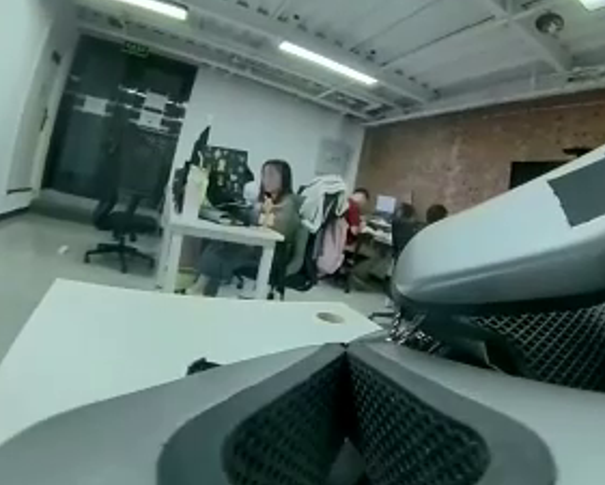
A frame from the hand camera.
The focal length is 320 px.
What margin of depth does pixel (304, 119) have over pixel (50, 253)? Pixel (304, 119) is 2.07 m farther back.
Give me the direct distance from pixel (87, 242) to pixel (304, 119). Estimated: 3.32 m.
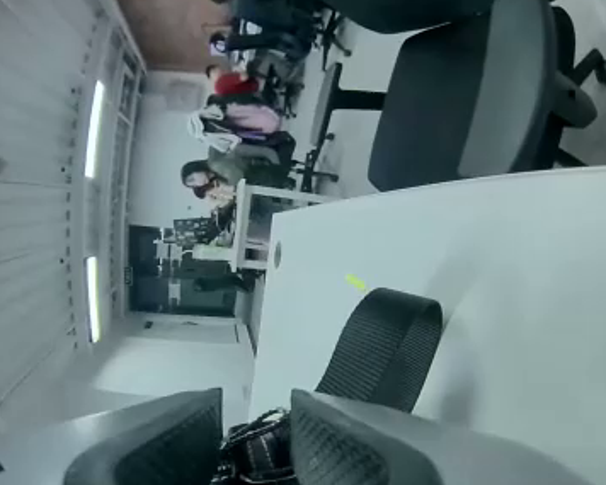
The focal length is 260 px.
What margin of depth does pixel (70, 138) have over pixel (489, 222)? Pixel (70, 138) is 2.18 m farther back.
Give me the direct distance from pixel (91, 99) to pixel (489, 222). Estimated: 3.99 m.
